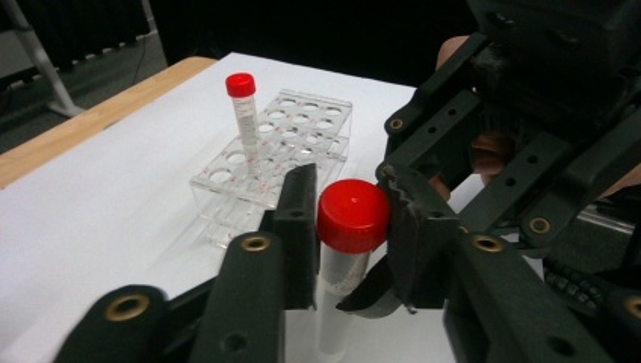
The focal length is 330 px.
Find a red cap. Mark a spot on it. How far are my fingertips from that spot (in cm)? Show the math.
Where the fingertips would meet: pixel (348, 203), depth ≈ 11.4 cm
Red cap: pixel (353, 221), depth ≈ 9.6 cm
Forward = object depth − fingertip depth = 9.6 − 11.4 = -1.8 cm
Right of the fingertips ≈ 0.0 cm
Down from the fingertips ≈ 0.4 cm
Distance = √(forward² + right² + down²) = √((-1.8)² + 0.0² + 0.4²) = 1.8 cm
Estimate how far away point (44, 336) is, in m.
0.225
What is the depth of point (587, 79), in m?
0.110
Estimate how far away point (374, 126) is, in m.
0.427
